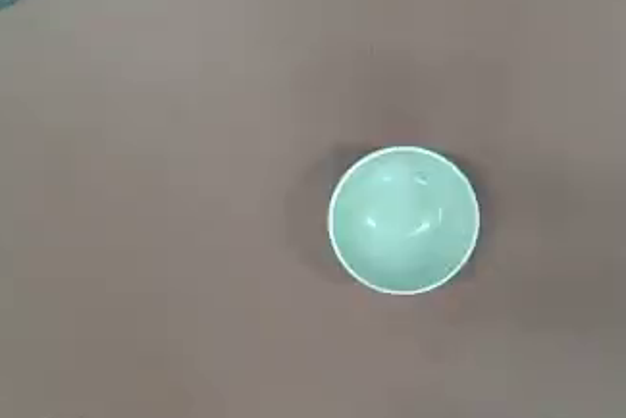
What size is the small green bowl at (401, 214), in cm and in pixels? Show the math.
Real span ≈ 12.3 cm
Edge pixels: (328, 220), (478, 220)
Apparent span = 478 − 328 = 150 px
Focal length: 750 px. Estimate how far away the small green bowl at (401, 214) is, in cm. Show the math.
Depth = focal length × real span / apparent span = 750 × 12.3 / 150 = 61.5 cm
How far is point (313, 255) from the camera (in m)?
0.66
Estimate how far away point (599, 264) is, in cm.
65.7
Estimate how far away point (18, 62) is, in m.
0.63
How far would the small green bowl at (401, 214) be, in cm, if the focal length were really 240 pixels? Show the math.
Depth = focal length × real span / apparent span = 240 × 12.3 / 150 = 19.7 cm
